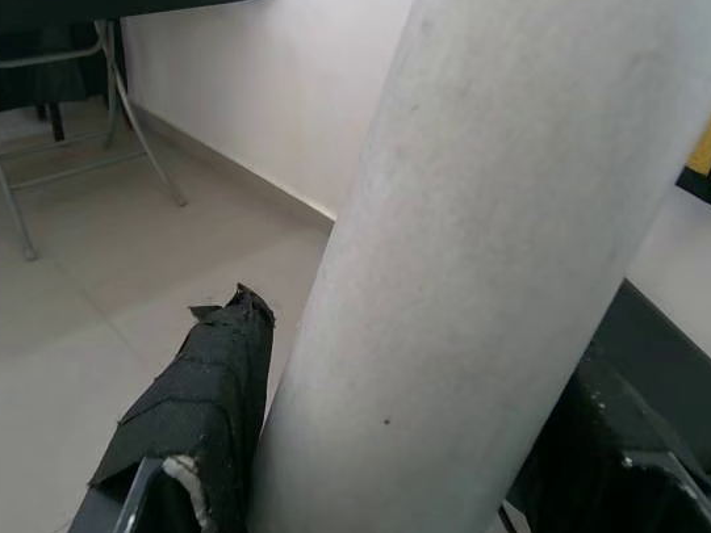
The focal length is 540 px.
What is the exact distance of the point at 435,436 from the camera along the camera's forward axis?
62 mm

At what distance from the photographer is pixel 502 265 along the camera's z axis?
0.185 feet

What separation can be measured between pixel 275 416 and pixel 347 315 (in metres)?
0.02

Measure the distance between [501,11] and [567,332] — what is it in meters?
0.04

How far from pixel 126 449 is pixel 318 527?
0.03 meters

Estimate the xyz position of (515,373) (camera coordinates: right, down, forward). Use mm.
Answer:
(18, 12, 60)

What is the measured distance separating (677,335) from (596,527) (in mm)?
922

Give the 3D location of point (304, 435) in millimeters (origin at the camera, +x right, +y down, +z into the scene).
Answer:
(-7, 22, 70)

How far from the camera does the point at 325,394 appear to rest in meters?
0.07

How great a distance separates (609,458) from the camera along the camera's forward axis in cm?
6.1

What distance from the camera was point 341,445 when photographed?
66 mm

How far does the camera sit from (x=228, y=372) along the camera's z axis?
0.242 ft

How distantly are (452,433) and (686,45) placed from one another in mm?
47

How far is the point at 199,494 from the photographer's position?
2.39 inches

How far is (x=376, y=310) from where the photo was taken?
0.204 feet

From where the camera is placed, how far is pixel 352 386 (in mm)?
64

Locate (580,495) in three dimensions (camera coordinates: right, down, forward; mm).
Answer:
(27, 28, 66)
